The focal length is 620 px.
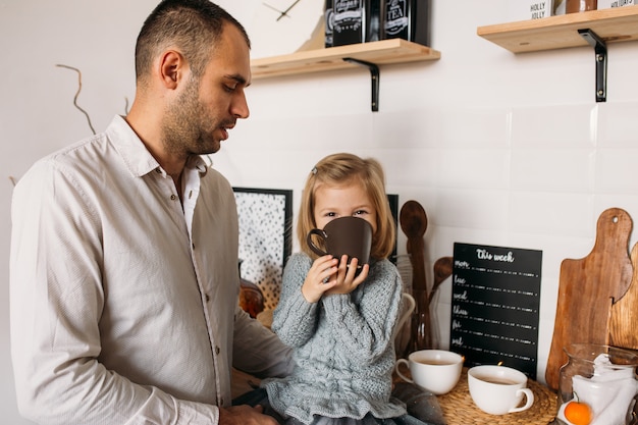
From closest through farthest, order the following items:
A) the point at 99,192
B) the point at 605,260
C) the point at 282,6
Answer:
the point at 99,192 < the point at 605,260 < the point at 282,6

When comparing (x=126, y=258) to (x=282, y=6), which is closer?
(x=126, y=258)

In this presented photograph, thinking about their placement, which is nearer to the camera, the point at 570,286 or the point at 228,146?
the point at 570,286

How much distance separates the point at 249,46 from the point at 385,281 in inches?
22.3

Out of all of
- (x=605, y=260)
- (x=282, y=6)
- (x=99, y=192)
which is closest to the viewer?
(x=99, y=192)

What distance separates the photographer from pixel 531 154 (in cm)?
148

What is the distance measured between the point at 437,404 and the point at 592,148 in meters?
0.66

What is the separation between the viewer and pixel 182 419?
1114 mm

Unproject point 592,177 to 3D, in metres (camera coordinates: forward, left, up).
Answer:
(1.40, -0.61, 0.08)

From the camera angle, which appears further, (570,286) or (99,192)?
(570,286)

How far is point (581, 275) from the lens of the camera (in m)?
1.40

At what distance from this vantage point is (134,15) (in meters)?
2.11

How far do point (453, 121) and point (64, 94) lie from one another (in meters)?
1.16

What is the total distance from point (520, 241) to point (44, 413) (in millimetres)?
1086

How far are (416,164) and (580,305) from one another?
538 mm

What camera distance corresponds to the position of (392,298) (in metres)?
1.31

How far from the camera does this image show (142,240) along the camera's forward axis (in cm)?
115

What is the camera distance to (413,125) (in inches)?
65.5

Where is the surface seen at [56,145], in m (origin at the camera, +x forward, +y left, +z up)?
(1.87, 0.79, 0.20)

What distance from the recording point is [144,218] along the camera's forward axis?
117 centimetres

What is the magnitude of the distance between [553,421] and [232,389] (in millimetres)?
724

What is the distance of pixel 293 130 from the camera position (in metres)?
1.92

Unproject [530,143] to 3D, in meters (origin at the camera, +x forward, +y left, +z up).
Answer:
(1.48, -0.50, 0.16)
